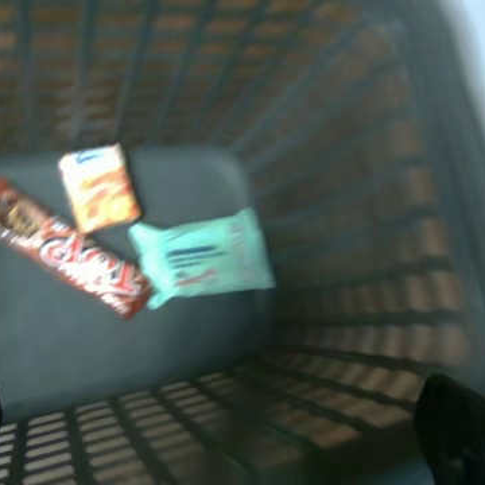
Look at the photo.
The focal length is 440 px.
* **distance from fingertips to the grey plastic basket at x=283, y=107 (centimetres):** 32.8
